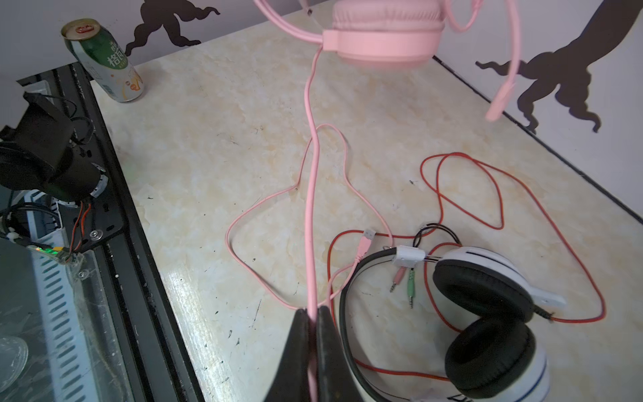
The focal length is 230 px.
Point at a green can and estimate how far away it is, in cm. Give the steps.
Location: (104, 63)
Edge pixels: (88, 72), (119, 46)
Size in pixels = sqrt((119 - 88)^2 + (72 - 46)^2) = 40 px
Actual size ≈ 6.6 cm
Depth = focal length * actual size / size in pixels = 230 * 6.6 / 40 = 38.0 cm
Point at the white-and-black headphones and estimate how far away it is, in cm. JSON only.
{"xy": [487, 313], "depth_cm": 28.5}
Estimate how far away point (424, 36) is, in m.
0.187
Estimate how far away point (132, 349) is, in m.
0.277
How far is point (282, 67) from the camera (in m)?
0.517
